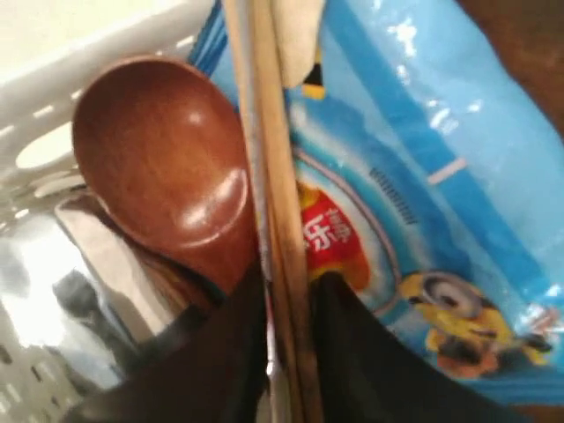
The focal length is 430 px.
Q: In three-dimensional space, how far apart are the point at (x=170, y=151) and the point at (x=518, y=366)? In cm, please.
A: 9.4 centimetres.
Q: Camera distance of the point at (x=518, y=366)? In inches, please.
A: 3.8 inches.
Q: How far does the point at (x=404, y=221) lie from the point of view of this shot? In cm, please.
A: 8.8 centimetres.
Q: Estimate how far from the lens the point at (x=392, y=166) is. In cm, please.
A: 8.4 centimetres.
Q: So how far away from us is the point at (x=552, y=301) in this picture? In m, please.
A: 0.083 metres.
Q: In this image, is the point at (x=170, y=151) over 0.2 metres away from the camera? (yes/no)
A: No.
